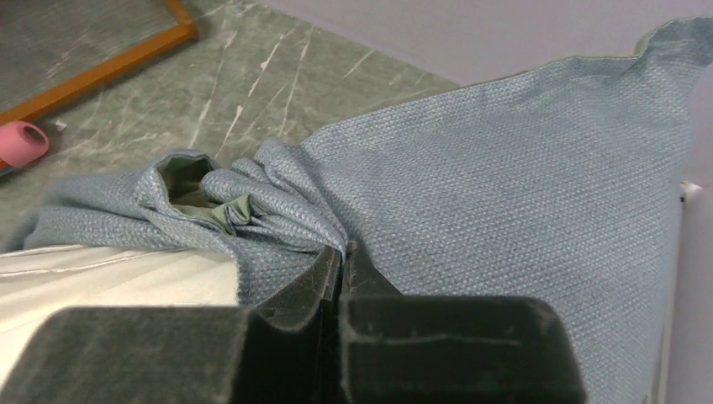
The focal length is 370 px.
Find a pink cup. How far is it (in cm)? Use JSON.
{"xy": [21, 143], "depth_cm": 38.4}
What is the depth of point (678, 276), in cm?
51.5
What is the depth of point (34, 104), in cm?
40.7
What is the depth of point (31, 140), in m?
0.393
